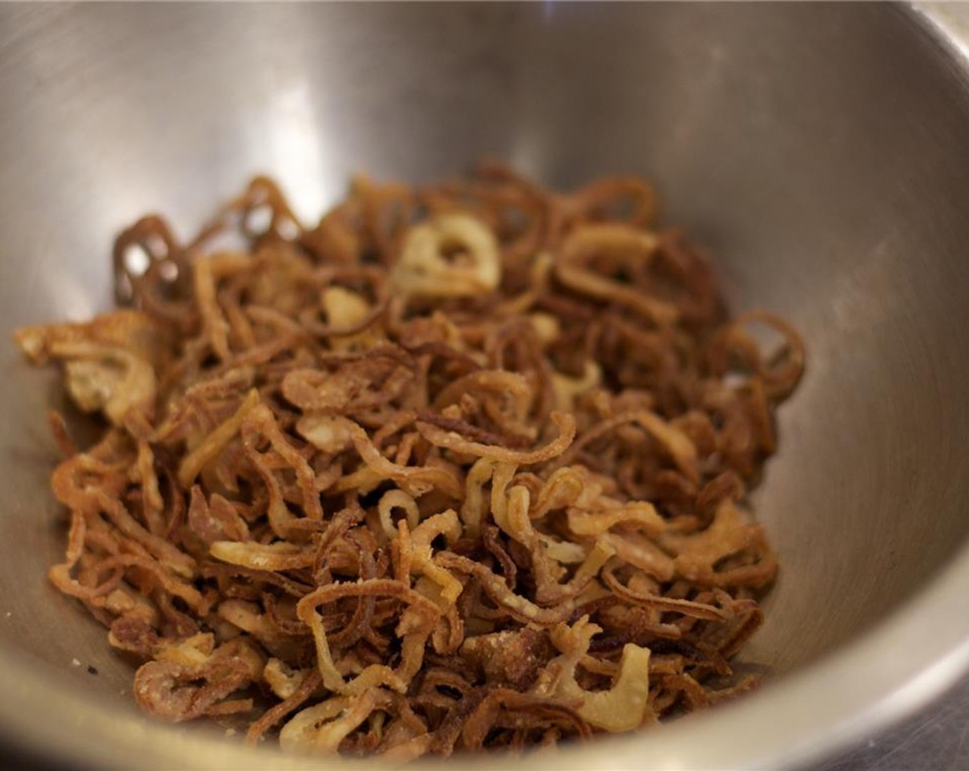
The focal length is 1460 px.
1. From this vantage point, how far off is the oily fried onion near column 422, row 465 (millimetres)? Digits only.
245
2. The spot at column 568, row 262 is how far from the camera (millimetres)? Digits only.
303
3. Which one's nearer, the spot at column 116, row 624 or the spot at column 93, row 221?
spot at column 116, row 624
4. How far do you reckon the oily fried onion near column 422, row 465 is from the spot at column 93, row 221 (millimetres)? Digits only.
89
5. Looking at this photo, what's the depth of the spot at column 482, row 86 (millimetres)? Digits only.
316
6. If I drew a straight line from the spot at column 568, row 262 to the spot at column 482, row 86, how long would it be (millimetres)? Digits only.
45
